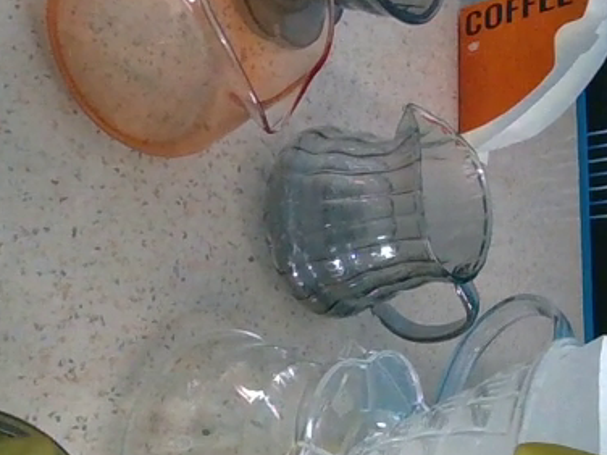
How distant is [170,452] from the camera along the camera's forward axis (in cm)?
28.3

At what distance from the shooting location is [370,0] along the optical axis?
308mm

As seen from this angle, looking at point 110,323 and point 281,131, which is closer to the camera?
point 110,323

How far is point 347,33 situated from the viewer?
425 mm

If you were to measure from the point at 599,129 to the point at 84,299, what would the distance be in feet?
2.486

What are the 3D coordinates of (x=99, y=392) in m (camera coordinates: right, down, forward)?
(-0.086, 0.070, 0.259)

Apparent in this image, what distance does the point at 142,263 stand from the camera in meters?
0.283

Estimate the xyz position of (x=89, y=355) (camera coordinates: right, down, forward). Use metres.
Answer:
(-0.090, 0.054, 0.258)

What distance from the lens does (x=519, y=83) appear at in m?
0.503

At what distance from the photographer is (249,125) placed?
344mm

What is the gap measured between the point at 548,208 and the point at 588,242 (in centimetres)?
14.9

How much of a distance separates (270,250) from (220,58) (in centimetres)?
13.0

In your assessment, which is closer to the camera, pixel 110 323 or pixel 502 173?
pixel 110 323

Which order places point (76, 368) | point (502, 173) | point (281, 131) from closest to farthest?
1. point (76, 368)
2. point (281, 131)
3. point (502, 173)

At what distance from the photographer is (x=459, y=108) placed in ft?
1.762

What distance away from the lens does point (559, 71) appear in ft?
1.592

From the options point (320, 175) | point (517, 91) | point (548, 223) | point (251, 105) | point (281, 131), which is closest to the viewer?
point (251, 105)

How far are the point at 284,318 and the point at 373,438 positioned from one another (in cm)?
12.9

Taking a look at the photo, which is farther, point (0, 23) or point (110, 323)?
point (110, 323)

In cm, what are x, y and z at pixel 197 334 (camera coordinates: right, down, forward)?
(-5.2, 5.2, 30.3)

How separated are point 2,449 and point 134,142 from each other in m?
0.214

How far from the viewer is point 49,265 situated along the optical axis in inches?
9.75

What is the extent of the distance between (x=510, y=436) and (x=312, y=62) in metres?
0.156
